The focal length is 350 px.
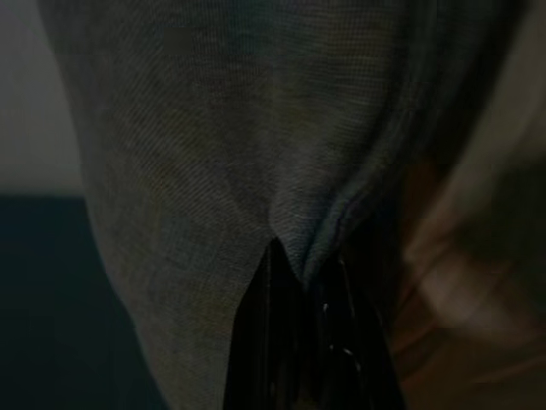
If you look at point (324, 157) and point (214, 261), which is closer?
point (324, 157)

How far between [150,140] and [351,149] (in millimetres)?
54

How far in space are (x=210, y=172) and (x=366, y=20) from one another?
0.169ft

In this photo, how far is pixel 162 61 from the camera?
0.278ft

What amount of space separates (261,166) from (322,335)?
4.2 cm

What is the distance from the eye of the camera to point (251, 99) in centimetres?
8.3

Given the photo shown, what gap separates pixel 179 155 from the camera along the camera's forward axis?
3.65 inches

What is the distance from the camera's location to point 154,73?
3.42 inches

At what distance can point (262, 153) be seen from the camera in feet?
0.280

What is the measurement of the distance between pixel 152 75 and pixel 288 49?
37 millimetres

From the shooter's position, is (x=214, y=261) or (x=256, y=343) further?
(x=214, y=261)

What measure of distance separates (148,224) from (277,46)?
0.066 metres

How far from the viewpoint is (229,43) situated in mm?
79

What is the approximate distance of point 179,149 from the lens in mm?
92

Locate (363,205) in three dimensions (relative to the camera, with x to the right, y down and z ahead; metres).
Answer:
(0.018, 0.000, 0.072)

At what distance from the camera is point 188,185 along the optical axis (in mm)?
96

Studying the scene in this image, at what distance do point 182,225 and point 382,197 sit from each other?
59 millimetres

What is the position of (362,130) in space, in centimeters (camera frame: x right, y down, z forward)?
(1.7, -1.5, 6.9)

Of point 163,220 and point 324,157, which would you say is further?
point 163,220

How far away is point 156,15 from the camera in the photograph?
0.081 metres

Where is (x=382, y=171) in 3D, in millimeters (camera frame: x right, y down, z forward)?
(22, -7, 71)
